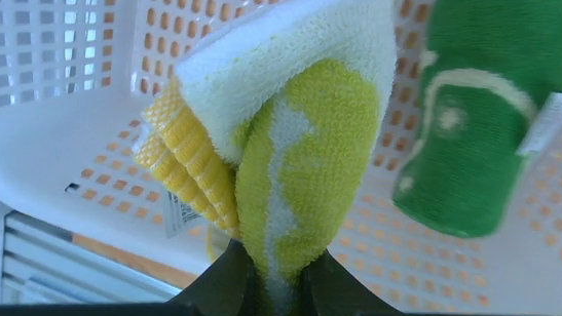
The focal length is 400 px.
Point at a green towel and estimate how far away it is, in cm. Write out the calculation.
Location: (492, 112)
Edge pixels: (421, 61), (553, 130)
Span in pixels = sqrt((553 - 421)^2 + (130 - 61)^2) = 149 px
Physical span ≈ 7.2 cm
Distance from the camera = focal length * physical span / span in pixels = 400 * 7.2 / 149 = 19.3 cm
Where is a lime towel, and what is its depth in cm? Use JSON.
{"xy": [298, 162], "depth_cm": 7.8}
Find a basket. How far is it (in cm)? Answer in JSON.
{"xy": [52, 50], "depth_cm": 24.0}
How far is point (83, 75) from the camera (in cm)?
26.2
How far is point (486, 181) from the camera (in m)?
0.20
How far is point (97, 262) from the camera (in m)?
0.37
